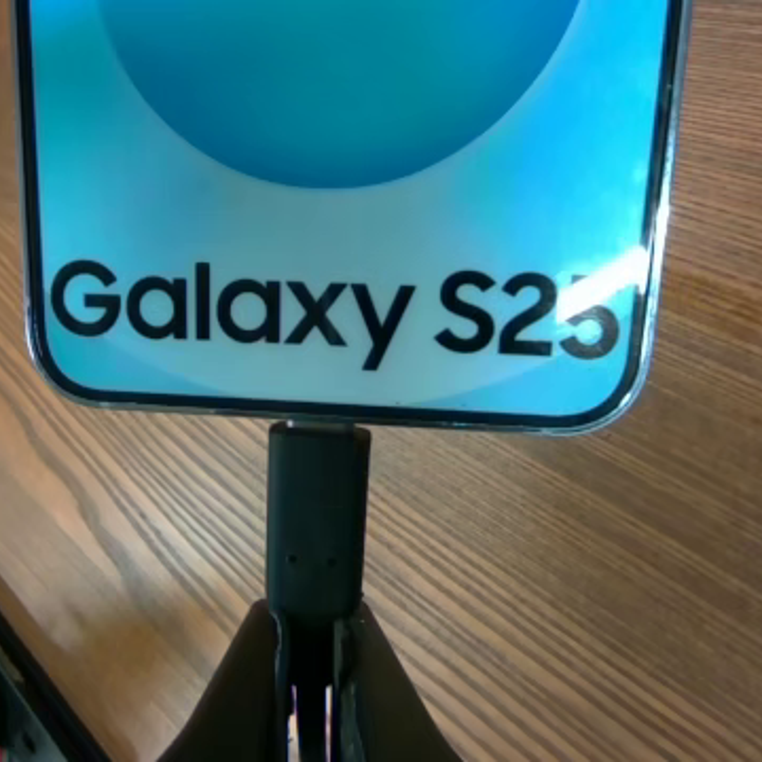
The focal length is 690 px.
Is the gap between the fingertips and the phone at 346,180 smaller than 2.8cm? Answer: No.
